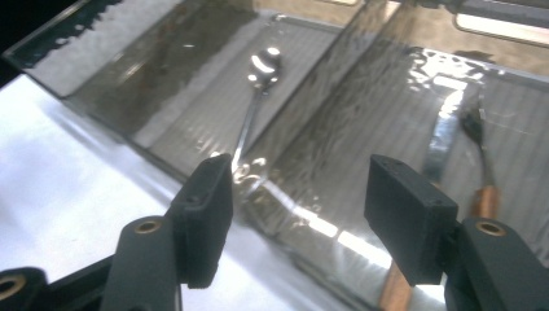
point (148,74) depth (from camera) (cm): 29
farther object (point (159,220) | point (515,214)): point (515,214)
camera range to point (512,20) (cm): 23
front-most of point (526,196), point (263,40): point (526,196)
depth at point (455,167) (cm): 22
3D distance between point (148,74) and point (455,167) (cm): 30
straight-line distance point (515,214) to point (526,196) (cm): 2
